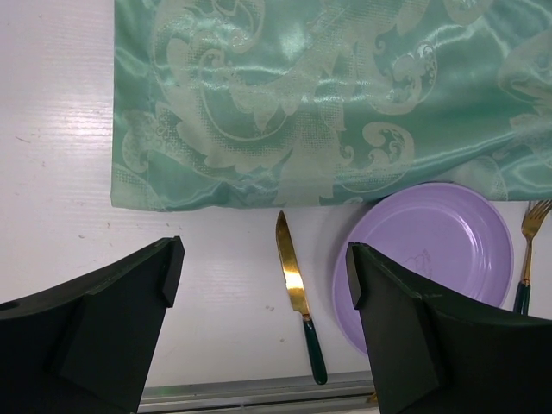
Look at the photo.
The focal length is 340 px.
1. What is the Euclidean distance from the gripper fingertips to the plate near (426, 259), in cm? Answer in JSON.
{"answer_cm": 27.1}
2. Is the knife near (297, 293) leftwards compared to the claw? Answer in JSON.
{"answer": false}
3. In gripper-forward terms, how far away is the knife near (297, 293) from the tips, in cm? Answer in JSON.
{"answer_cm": 7.1}
